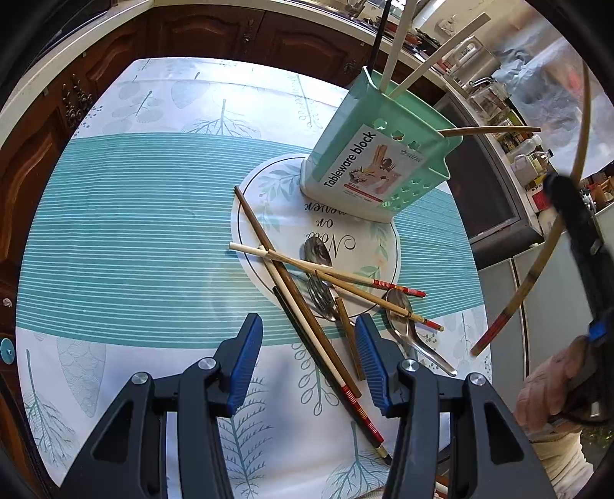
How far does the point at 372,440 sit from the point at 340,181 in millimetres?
268

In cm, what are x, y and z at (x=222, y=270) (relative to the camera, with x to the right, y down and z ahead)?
(-7.0, 0.8, 19.1)

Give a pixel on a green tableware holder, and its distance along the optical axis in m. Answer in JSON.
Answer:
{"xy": [377, 161], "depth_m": 0.186}

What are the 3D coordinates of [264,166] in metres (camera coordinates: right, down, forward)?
(-0.045, -0.104, 0.244)

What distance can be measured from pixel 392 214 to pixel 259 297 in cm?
18.5

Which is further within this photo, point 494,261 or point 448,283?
point 494,261

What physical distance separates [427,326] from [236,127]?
1.126ft

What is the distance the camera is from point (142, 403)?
0.052m

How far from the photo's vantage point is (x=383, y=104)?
0.137 m

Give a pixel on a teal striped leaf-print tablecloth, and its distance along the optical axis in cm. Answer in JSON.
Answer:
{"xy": [134, 238], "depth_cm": 16.6}

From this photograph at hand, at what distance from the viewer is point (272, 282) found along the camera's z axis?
0.672 ft

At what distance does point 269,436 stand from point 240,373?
0.131m

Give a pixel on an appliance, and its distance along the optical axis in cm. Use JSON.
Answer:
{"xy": [484, 191], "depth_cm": 57.5}

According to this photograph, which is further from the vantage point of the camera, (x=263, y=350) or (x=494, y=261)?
(x=494, y=261)

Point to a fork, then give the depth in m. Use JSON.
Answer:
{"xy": [324, 295], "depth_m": 0.217}

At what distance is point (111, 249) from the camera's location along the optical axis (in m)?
0.154

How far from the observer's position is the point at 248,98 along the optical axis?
0.910 feet

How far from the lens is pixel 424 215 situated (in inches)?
13.13

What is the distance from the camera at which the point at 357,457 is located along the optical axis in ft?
0.565

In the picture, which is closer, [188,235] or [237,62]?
[188,235]

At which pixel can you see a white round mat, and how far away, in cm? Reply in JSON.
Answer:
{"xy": [265, 199], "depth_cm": 23.0}

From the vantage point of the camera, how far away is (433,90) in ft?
2.158
